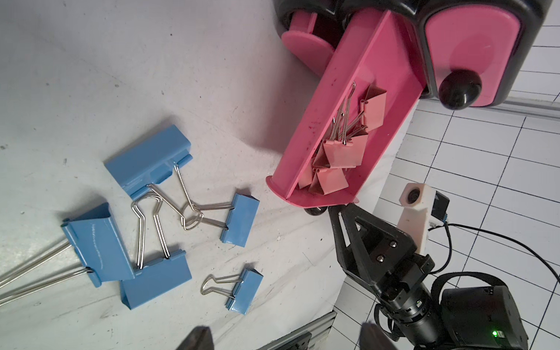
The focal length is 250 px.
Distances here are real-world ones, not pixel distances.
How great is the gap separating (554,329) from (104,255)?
2.932 feet

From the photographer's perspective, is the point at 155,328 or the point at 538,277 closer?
the point at 155,328

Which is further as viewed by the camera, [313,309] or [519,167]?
[519,167]

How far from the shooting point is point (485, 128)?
0.738m

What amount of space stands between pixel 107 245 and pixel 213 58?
5.85 inches

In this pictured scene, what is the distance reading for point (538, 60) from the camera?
0.581 meters

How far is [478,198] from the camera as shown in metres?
0.702

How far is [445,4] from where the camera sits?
159 millimetres

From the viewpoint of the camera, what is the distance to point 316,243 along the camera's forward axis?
19.39 inches

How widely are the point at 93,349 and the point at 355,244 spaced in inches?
9.77

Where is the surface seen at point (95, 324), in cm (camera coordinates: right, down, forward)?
(-14.2, 10.8, 18.1)

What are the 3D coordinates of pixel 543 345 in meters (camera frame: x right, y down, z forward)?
(0.612, 0.374, 0.558)

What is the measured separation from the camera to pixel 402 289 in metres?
0.250

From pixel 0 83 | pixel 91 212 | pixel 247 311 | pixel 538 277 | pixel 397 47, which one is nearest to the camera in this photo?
pixel 0 83

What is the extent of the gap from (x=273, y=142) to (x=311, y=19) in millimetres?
120

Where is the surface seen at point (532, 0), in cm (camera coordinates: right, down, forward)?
(13.9, -9.0, 14.5)

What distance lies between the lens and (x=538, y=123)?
26.60 inches

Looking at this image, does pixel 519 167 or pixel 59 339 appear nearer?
pixel 59 339

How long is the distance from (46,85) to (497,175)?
35.95 inches

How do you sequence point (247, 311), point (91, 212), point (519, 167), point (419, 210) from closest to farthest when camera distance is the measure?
point (91, 212) < point (419, 210) < point (247, 311) < point (519, 167)

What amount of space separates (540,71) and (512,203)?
30.2 cm

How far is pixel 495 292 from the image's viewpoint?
256mm

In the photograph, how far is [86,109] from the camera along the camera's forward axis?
0.145m
